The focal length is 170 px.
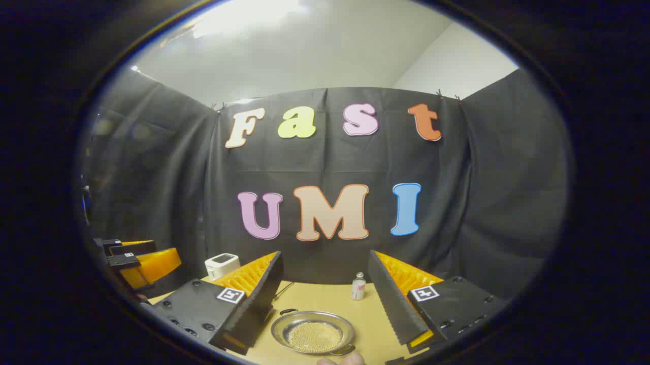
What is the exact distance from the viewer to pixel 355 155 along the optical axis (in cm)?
82.9

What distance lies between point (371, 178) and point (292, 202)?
0.43 m

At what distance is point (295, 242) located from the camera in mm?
794

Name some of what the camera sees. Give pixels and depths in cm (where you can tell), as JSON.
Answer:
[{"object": "pot", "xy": [314, 332]}, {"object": "white appliance", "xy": [222, 264], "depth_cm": 57.2}, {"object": "small bottle", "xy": [358, 286], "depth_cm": 59.0}]

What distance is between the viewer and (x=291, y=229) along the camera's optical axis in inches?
31.72

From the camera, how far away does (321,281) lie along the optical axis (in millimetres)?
758

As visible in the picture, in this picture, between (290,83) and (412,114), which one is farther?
(290,83)

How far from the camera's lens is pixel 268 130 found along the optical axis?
0.90 m

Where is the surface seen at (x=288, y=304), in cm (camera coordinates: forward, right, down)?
(52.8, -16.7, 60.2)

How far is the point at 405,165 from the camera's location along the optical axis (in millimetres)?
802

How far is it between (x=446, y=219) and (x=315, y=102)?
116.9 centimetres

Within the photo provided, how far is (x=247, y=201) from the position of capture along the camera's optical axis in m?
0.84

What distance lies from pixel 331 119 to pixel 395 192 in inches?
23.01

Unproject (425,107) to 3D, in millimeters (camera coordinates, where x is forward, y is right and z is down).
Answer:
(828, 682, -617)

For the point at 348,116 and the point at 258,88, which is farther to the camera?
the point at 258,88

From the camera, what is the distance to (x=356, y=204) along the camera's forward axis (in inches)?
31.16

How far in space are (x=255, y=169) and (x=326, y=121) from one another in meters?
0.52

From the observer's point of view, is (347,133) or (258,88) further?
(258,88)
